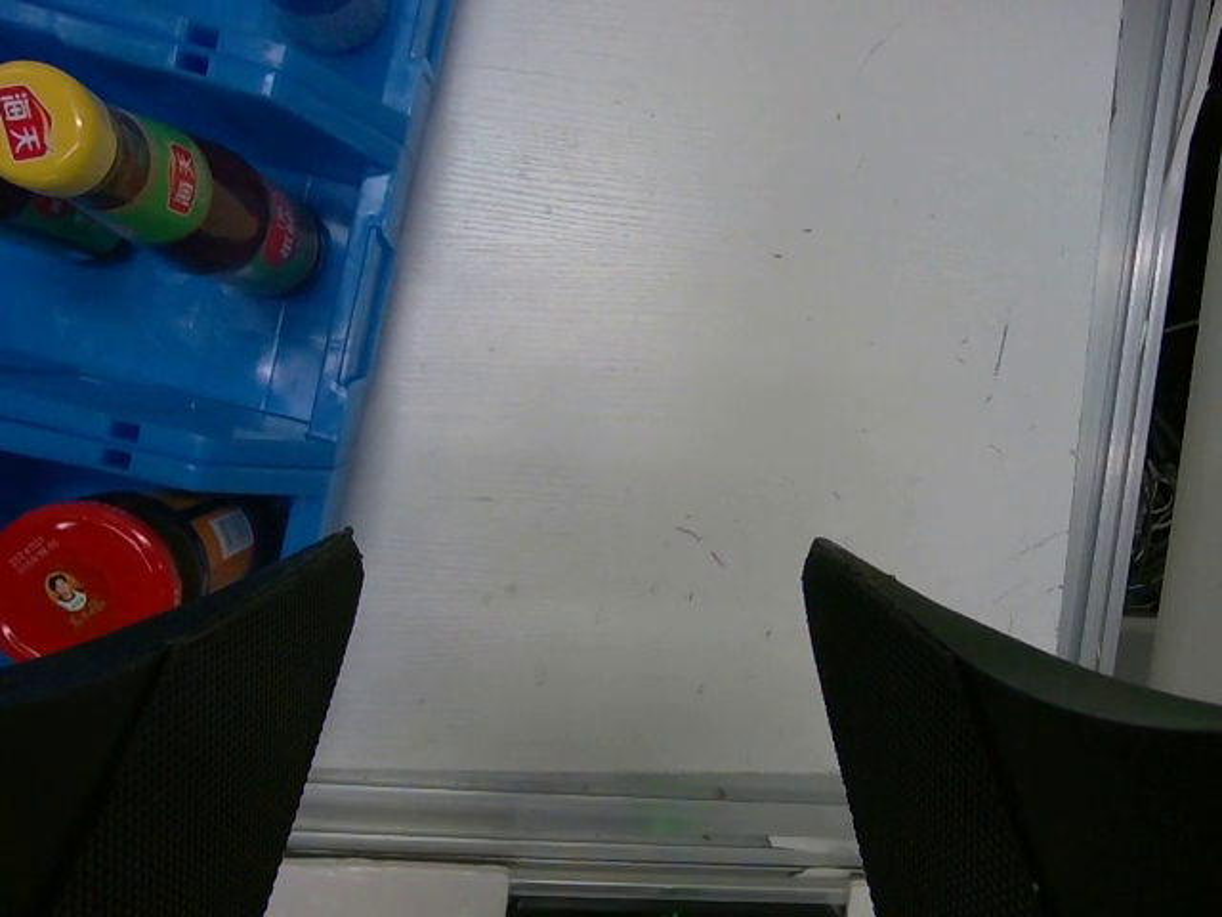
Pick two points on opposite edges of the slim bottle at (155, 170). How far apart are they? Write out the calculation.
Physical size ≈ 3.8 cm
Edge pixels: (125, 233), (176, 130)
Size in pixels = √((176 - 125)² + (233 - 130)²) = 115 px
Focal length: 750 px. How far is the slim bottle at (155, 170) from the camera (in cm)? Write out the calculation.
Depth = focal length · physical size / size in pixels = 750 · 3.8 / 115 = 24.8 cm
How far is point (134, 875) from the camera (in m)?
0.08
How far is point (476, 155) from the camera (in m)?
0.40
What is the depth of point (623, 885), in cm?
44.1
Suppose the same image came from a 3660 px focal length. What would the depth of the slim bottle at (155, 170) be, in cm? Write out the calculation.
Depth = focal length · physical size / size in pixels = 3660 · 3.8 / 115 = 120.9 cm
